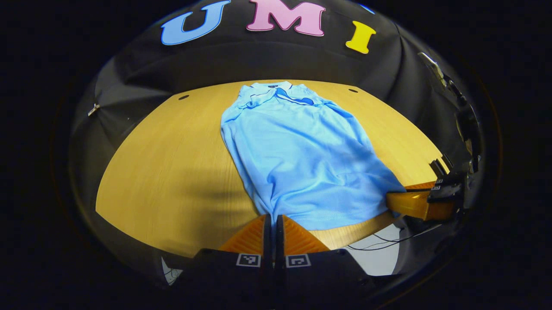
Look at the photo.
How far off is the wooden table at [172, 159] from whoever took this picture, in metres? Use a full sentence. The depth of the wooden table at [172, 159] is 0.196 m.
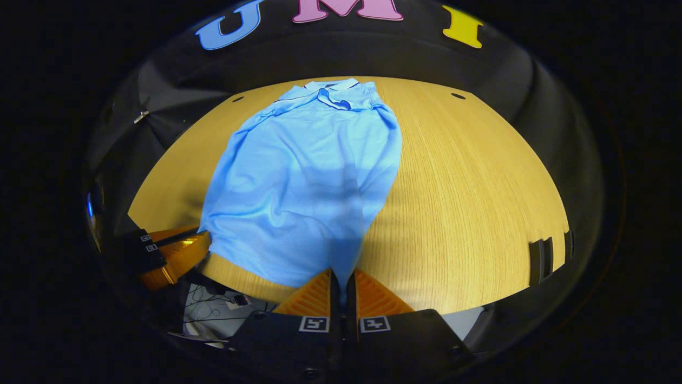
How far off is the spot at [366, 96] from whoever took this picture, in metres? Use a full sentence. The depth of the spot at [366, 96] is 0.352 m.
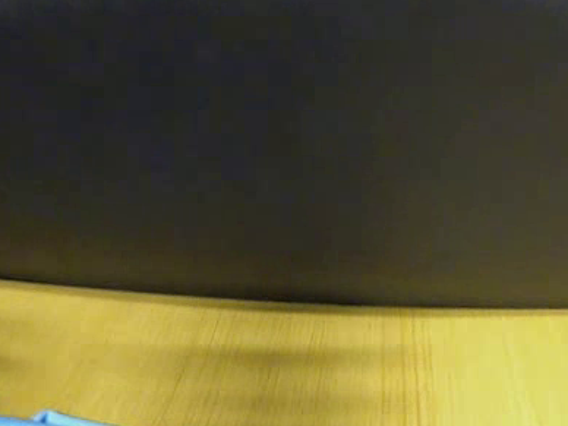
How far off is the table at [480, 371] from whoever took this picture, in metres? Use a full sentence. The depth of the table at [480, 371] is 0.247 m.
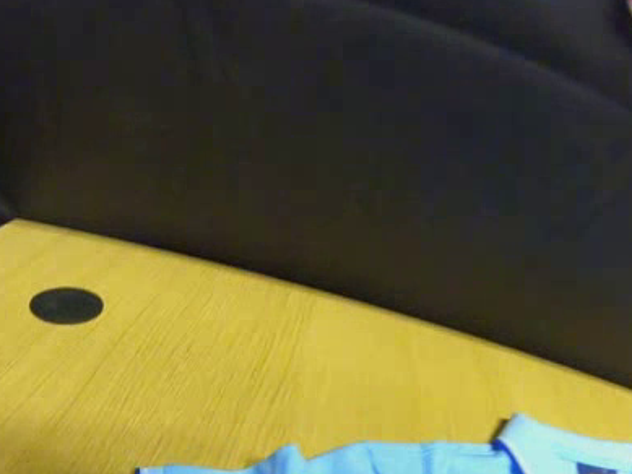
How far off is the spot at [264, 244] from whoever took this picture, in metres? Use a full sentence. The depth of the spot at [264, 244] is 0.390 m.
